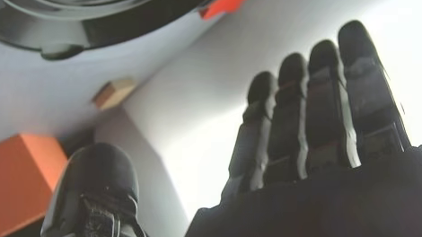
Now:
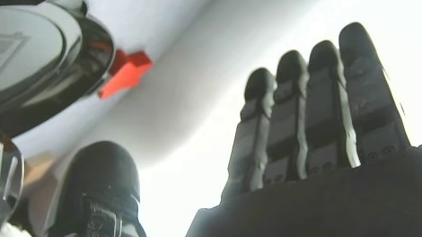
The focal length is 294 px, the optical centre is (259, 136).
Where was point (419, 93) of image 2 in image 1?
out of view
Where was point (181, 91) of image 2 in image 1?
[274, 25]
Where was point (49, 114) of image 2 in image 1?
[165, 21]
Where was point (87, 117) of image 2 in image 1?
[174, 44]
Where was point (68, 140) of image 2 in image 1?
[149, 68]
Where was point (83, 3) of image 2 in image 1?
out of view
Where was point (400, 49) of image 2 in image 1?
out of view
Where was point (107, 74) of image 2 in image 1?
out of view
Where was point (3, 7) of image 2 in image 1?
out of view
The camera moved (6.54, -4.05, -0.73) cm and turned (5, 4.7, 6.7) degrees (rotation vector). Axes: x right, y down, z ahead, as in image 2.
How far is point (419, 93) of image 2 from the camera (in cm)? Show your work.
In image 1: out of view, so can't triangulate
Estimated depth ≈ 27.6 cm
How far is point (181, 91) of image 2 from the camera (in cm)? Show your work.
In image 1: (274, 25)
Lens distortion: small
Corrected for the turn = (274, 25) rotated by (-5, -4.7, -6.7) degrees = (239, 54)
Parallax in x = 239 - 181 = 58 px
Pixels from centre = 239 - 259 = -20 px
Depth = (focal length · move right - pixels from centre · move ahead) / parallax = (294 · 6.54 - (-20) · (-0.73)) / 58 = (1922.76 - 14.6) / 58 = 1908.16 / 58 = 32.9 cm
